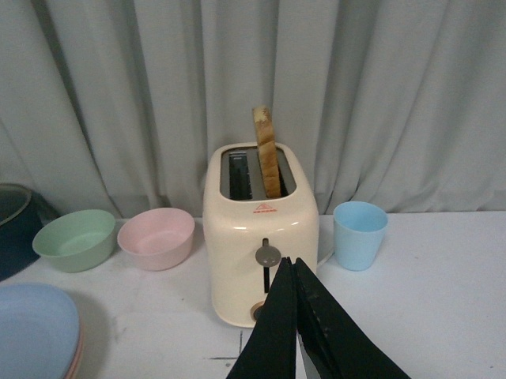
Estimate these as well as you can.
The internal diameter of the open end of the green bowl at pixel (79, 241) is 107 mm.
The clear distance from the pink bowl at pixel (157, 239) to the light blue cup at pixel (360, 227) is 211 mm.
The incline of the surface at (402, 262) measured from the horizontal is 0 degrees.
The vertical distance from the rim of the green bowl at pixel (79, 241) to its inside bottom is 44 mm.
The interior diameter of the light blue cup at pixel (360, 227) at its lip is 72 mm.
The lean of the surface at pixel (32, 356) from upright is 85 degrees.
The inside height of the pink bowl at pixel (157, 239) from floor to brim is 44 mm.
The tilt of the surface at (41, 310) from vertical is 47 degrees.
